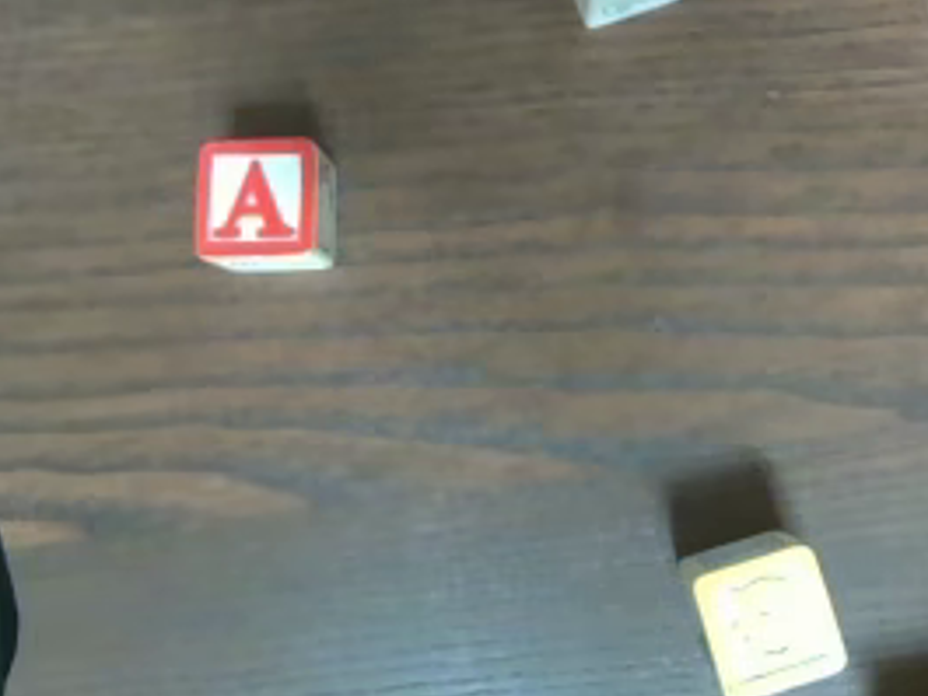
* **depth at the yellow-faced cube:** 27.1 cm
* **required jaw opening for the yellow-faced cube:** 3.2 cm
